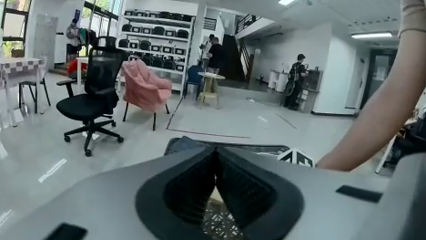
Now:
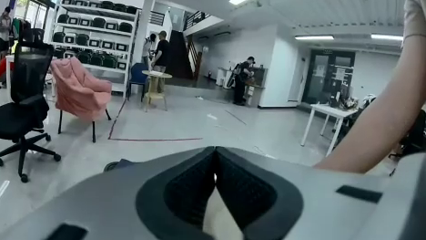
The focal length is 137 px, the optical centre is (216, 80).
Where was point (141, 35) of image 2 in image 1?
[196, 40]
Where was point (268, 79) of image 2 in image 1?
[323, 83]
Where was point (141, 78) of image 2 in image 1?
[197, 78]
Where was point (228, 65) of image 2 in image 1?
[281, 67]
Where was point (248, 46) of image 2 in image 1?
[302, 47]
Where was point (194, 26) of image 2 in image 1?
[245, 29]
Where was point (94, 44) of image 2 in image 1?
[155, 49]
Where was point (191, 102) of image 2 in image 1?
[242, 103]
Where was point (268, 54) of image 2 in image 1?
[323, 55]
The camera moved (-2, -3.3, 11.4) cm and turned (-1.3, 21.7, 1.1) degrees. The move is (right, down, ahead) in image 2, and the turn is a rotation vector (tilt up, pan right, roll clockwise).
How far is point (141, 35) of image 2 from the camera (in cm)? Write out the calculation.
Match in image 1: (196, 40)
Lens distortion: too large to triangulate
Depth ≈ 315.8 cm
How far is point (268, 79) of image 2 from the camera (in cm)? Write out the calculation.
Match in image 1: (323, 83)
Lens distortion: too large to triangulate
Depth ≈ 424.7 cm
